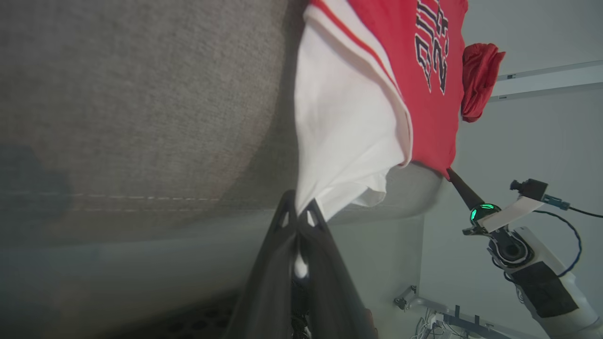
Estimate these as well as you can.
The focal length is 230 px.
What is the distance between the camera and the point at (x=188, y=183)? Estimated at 9.7 centimetres.
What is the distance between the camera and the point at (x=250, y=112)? Estimated at 10.5 centimetres.
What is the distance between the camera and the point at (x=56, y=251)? Estimated at 7.5 centimetres.
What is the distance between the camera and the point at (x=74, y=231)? Estimated at 7.7 centimetres.
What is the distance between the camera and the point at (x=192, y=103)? Estimated at 8.5 centimetres.
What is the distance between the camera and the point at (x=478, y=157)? Estimated at 117.5 centimetres.
